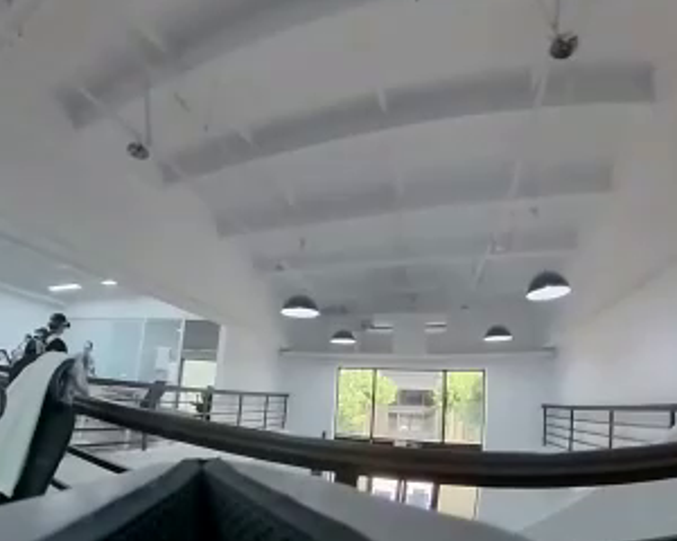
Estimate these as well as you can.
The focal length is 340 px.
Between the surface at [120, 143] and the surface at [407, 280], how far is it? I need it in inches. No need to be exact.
208 inches
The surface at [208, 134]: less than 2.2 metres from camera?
no
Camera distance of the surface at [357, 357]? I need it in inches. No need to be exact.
283 inches
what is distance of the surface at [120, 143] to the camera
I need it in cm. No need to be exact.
320 centimetres
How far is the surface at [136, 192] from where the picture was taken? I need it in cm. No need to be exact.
365 centimetres
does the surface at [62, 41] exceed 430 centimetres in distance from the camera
no
